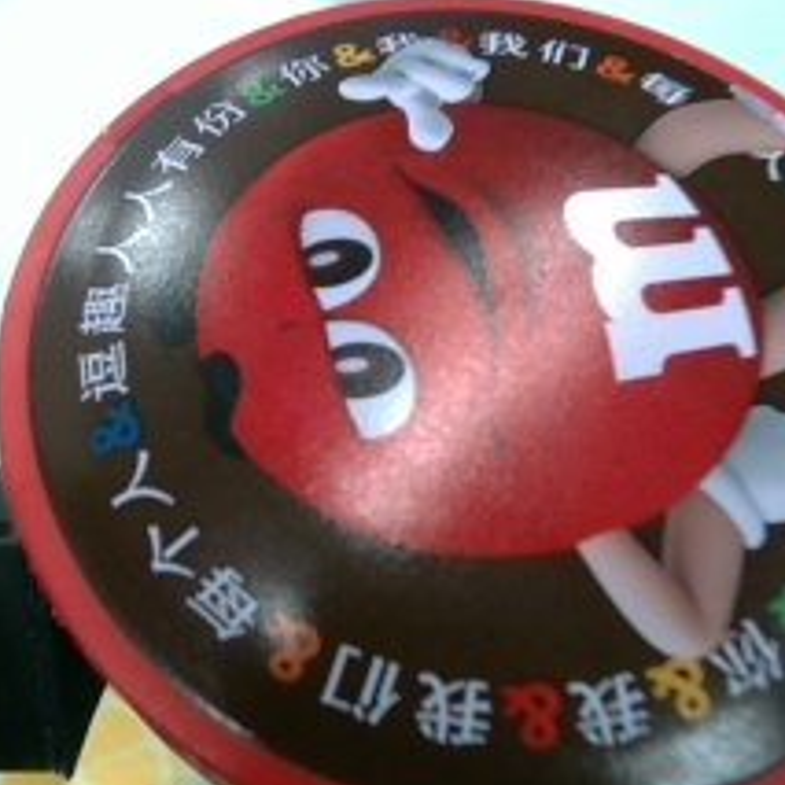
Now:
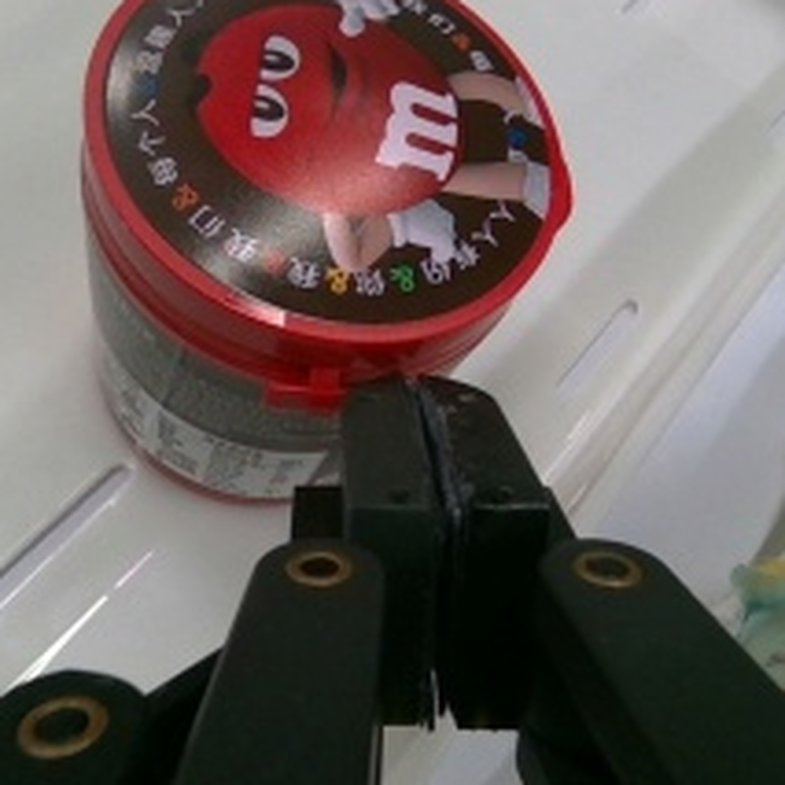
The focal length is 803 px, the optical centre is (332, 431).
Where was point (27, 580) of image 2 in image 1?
out of view
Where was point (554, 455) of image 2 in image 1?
hidden
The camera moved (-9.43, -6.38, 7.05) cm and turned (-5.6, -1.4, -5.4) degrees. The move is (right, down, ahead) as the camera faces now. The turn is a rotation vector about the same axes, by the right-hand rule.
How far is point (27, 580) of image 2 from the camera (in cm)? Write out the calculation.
In image 1: out of view, so can't triangulate
Estimated depth ≈ 14.9 cm
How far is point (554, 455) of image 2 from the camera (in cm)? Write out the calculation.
In image 1: hidden, so can't triangulate
Estimated depth ≈ 18.1 cm
